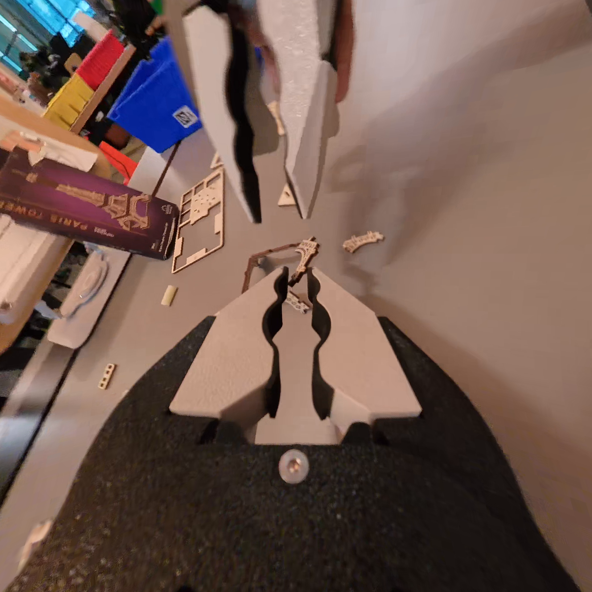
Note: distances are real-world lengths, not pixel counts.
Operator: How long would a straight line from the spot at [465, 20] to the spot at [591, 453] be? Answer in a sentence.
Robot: The distance is about 14.9 inches.
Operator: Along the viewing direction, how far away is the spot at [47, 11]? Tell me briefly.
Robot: Close to 177.4 inches.
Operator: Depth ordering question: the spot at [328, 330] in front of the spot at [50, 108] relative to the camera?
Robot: Yes
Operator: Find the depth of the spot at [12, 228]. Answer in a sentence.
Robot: Its depth is about 11.8 inches.
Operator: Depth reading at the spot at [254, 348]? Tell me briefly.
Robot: Roughly 3.2 inches.
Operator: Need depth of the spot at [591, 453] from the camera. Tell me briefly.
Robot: Depth: 4.3 inches.
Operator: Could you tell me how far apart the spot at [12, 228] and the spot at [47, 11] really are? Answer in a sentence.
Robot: The distance is about 307.1 inches.
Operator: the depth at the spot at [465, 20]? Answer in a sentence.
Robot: The camera is 9.9 inches from the spot at [465, 20].
